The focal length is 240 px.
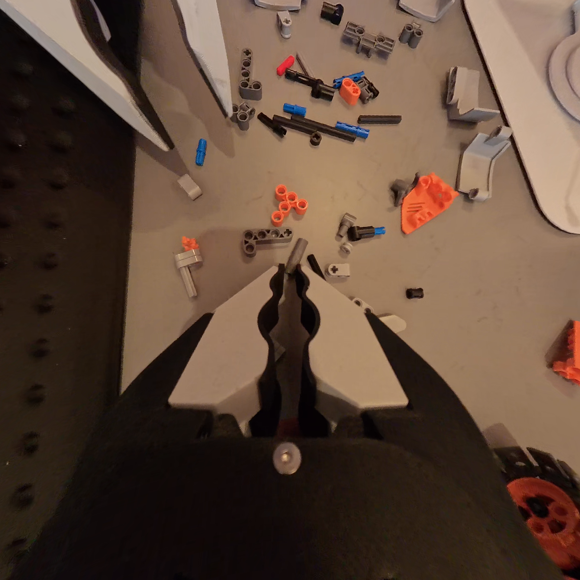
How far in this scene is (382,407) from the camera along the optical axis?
0.06 metres

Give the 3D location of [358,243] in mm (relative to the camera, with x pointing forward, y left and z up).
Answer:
(163, -46, 31)

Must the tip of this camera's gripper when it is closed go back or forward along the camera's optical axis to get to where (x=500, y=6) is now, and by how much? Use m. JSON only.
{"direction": "forward", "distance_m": 0.044}

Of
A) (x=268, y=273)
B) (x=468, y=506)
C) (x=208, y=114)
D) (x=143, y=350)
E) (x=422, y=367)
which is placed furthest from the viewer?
(x=208, y=114)

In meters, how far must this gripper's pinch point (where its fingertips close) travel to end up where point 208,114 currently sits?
0.12

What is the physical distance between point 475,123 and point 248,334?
23.2cm

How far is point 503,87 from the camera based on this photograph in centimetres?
18.6

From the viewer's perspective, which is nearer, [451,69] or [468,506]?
[468,506]

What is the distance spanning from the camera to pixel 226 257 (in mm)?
154

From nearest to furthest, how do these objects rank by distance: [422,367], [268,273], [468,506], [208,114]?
[468,506] < [422,367] < [268,273] < [208,114]

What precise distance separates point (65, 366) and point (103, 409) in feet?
0.09

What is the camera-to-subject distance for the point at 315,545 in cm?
3.9

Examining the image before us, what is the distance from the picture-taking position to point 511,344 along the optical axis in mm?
162

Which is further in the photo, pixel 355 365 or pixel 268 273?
pixel 268 273

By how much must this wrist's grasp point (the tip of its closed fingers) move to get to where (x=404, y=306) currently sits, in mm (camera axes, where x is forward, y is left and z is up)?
(8, -75, -25)

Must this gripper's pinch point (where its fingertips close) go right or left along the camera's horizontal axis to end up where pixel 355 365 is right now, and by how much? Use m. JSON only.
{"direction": "right", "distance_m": 0.019}

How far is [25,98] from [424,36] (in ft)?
0.90

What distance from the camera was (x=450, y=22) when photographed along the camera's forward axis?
194 mm

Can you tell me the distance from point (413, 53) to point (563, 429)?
28.6 centimetres

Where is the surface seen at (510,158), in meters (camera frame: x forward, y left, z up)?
(0.182, -0.165, 0.098)

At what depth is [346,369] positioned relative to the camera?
7.3 centimetres

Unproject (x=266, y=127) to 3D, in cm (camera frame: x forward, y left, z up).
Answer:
(16.9, 1.6, 11.3)

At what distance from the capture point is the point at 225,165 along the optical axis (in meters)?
0.16

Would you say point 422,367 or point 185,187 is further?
point 185,187

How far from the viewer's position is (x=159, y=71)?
0.547 feet

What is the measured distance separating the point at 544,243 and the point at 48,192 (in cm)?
31.5

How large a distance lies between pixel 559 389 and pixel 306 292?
0.19 meters
